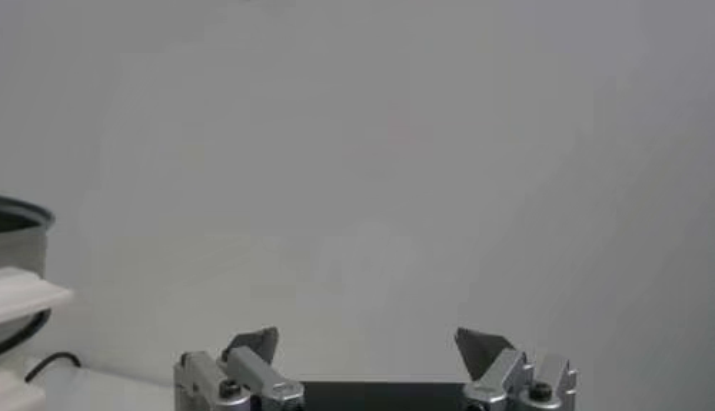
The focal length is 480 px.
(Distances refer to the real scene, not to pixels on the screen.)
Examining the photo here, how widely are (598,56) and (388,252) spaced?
0.29 meters

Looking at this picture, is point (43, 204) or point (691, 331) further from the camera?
point (43, 204)

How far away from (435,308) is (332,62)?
11.53 inches

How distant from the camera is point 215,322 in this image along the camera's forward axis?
558mm

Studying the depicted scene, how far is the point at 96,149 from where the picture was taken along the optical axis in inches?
22.76

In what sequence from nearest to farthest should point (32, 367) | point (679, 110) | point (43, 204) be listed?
point (679, 110) < point (32, 367) < point (43, 204)

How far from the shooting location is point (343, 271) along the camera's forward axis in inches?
20.93

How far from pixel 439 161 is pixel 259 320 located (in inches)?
10.81

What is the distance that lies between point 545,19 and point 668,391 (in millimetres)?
403

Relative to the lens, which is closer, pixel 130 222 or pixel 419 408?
pixel 419 408

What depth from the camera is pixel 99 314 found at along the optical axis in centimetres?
58.2

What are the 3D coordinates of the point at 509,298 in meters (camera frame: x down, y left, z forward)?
(0.100, -0.163, 0.506)

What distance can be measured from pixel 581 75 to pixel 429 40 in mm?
157

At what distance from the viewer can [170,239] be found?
0.56m

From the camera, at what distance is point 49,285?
0.884ft

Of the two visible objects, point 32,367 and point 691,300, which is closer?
point 691,300

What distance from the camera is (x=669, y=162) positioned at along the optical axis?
18.77 inches

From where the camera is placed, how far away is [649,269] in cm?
48.4

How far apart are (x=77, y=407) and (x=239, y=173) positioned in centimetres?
30.4

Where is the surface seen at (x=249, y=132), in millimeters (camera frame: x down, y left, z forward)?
(-83, 124, 546)

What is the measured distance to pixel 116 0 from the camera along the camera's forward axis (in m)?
0.57

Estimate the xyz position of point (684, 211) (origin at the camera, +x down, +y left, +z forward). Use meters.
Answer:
(0.006, -0.325, 0.477)

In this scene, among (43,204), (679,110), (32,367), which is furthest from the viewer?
(43,204)
